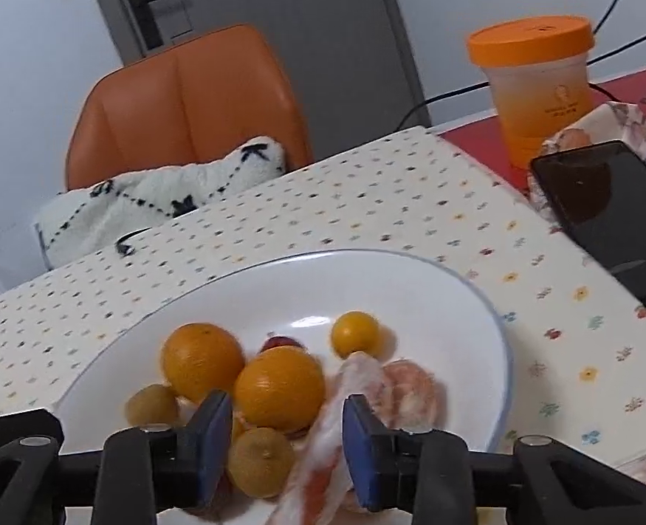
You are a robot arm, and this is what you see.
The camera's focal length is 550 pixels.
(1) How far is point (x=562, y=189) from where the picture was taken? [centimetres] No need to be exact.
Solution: 32 centimetres, roughly.
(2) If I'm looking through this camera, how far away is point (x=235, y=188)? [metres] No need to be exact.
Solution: Close to 0.82 metres.
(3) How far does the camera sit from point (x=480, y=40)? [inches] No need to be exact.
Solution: 15 inches or so.
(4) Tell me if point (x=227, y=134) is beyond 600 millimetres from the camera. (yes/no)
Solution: yes
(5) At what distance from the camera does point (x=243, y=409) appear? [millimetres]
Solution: Looks like 220 millimetres.
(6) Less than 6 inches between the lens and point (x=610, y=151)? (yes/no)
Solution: no
